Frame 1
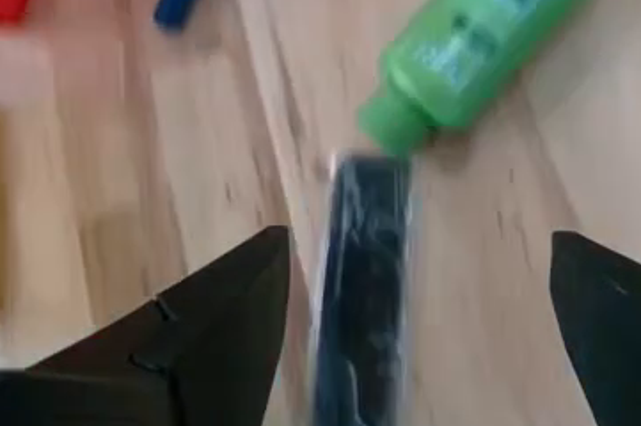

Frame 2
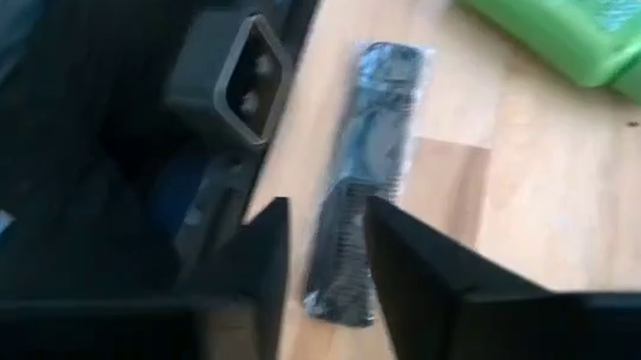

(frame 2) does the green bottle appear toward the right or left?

right

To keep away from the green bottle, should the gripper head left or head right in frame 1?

left

